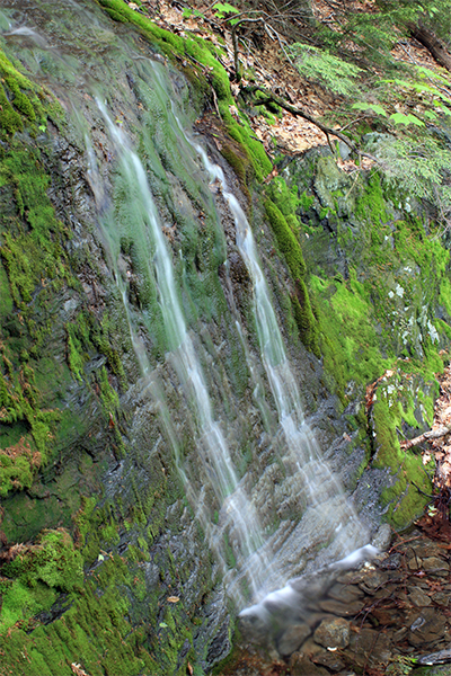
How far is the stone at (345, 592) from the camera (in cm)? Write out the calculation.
Opposite edges: (328, 590), (363, 596)
Physical size ≈ 34.6 cm
Size in pixels = √((363 - 328)² + (596 - 590)²) = 36 px
Focal length ≈ 510 px
Depth = focal length × physical size / size in pixels = 510 × 34.6 / 36 = 490.2 cm
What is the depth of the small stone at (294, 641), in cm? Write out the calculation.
Opposite edges: (305, 623), (279, 653)
Physical size ≈ 33.7 cm
Size in pixels = √((305 - 279)² + (653 - 623)²) = 40 px
Depth = focal length × physical size / size in pixels = 510 × 33.7 / 40 = 429.7 cm
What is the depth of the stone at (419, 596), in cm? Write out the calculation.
Opposite edges: (409, 587), (429, 606)
Physical size ≈ 25.3 cm
Size in pixels = √((429 - 409)² + (606 - 587)²) = 28 px
Depth = focal length × physical size / size in pixels = 510 × 25.3 / 28 = 460.8 cm
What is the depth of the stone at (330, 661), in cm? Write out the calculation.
Opposite edges: (314, 653), (345, 667)
Physical size ≈ 27.0 cm
Size in pixels = √((345 - 314)² + (667 - 653)²) = 34 px
Depth = focal length × physical size / size in pixels = 510 × 27.0 / 34 = 405.0 cm
